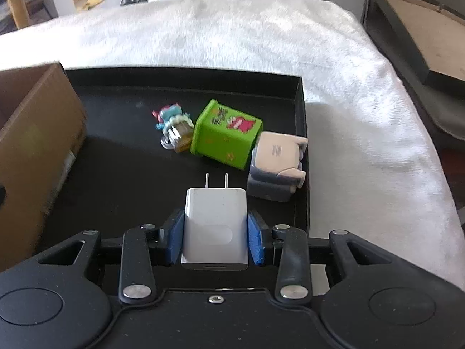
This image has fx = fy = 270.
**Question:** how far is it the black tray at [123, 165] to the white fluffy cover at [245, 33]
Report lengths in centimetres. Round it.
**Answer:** About 31 cm.

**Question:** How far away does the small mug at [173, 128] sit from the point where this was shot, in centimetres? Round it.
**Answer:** 25 cm.

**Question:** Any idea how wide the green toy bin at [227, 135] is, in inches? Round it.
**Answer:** I'd estimate 2 in.

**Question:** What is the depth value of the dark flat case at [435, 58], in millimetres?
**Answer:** Approximately 364 mm.

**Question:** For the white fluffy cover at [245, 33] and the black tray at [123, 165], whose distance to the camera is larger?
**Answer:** The white fluffy cover lies farther out.

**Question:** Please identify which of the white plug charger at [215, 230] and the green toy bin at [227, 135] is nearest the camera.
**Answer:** The white plug charger is nearer the lens.

